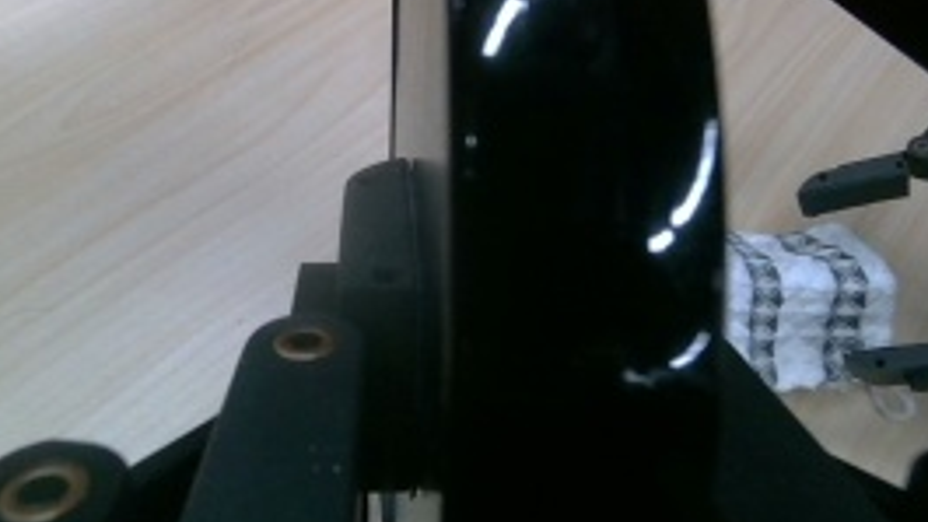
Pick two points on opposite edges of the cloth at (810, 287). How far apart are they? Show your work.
True size ≈ 6.8 cm
Endpoints: (810, 229), (810, 387)
Size in the image = 387 − 229 = 158 px
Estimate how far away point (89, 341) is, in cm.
27.0
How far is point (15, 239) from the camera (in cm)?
28.3
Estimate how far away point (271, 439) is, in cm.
6.4
